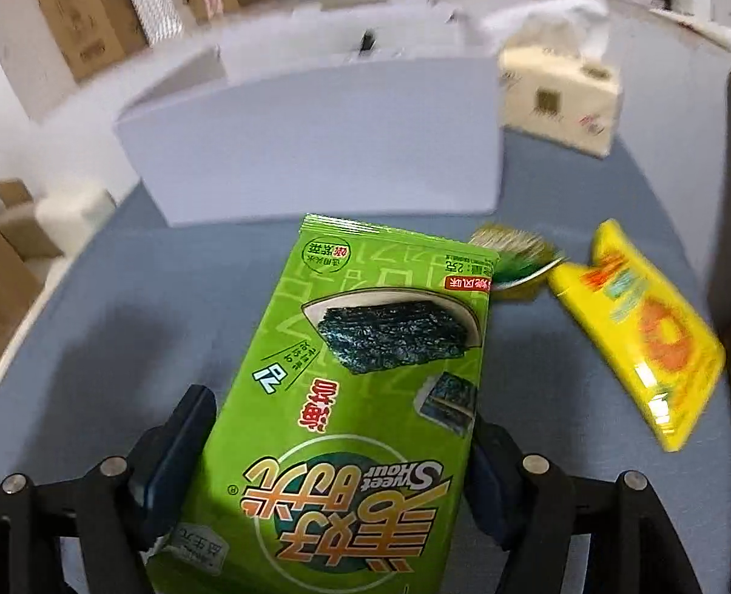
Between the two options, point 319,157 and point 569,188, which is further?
point 569,188

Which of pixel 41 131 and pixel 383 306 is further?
pixel 41 131

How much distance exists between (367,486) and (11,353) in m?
0.934

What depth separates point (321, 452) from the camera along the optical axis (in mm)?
85

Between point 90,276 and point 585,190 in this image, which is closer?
point 585,190

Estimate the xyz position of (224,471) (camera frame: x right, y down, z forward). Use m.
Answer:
(-0.034, 0.044, 0.081)

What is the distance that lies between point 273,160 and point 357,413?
0.202 meters

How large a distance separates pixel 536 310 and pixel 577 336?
0.030 m

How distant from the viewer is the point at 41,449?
17.6cm

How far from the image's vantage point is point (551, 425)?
0.160 metres

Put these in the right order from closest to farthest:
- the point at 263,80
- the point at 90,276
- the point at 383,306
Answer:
1. the point at 383,306
2. the point at 263,80
3. the point at 90,276

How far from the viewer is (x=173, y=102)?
0.203 meters

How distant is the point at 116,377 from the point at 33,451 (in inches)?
3.95

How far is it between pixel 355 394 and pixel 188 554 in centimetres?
6.0

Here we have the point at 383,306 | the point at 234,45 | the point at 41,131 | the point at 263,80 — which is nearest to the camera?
the point at 383,306

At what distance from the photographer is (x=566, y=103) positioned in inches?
10.47

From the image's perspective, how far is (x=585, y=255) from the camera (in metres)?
0.220

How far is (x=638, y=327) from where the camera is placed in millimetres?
160

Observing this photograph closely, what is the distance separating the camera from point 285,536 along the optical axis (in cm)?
7.1

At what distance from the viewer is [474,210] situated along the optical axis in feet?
0.835

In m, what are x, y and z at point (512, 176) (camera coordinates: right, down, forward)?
(0.123, -0.098, 0.280)

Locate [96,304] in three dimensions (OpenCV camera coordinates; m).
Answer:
(-0.229, 0.007, 0.259)

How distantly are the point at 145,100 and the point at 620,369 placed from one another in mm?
397
